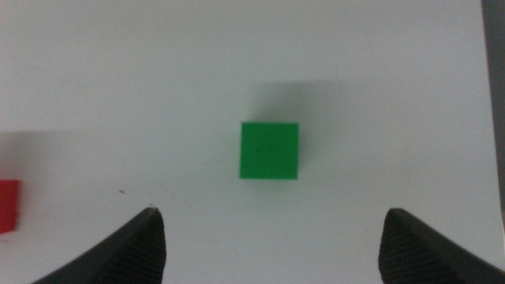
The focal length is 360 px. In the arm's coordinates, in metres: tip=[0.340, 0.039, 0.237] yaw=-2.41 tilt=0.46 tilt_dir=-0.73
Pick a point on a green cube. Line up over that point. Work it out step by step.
Green cube: pixel (269, 146)
Spot straight below the gripper: (271, 197)
Error right in the image ≈ -0.002 m
Error up in the image ≈ 0.046 m
Image right, in the arm's axes = (cos(yaw), sin(yaw)) = (cos(-2.41), sin(-2.41)) = (-0.744, -0.668)
Image up, in the arm's axes = (-sin(yaw), cos(yaw)) = (0.668, -0.744)
Move = error right × image right + error up × image up = -0.002 × (-0.744, -0.668) + 0.046 × (0.668, -0.744) = (0.032, -0.033) m
New position = tip + move = (0.340, 0.039) + (0.032, -0.033) = (0.372, 0.006) m
Distance to move = √(0.032² + (-0.033)²) = 0.046 m
Lined up before moving (within 0.02 m)? 0.046 ≥ 0.02, so no
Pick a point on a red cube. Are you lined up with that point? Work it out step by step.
Red cube: pixel (9, 185)
Spot straight below the gripper: (271, 197)
Error right in the image ≈ -0.242 m
Error up in the image ≈ 0.009 m
Image right, in the arm's axes = (cos(yaw), sin(yaw)) = (cos(-2.41), sin(-2.41)) = (-0.744, -0.668)
Image up, in the arm's axes = (-sin(yaw), cos(yaw)) = (0.668, -0.744)
Move = error right × image right + error up × image up = -0.242 × (-0.744, -0.668) + 0.009 × (0.668, -0.744) = (0.186, 0.155) m
New position = tip + move = (0.340, 0.039) + (0.186, 0.155) = (0.526, 0.194) m
Distance to move = √(0.186² + 0.155²) = 0.242 m
Lined up (within 0.02 m)? 0.242 ≥ 0.02, so no
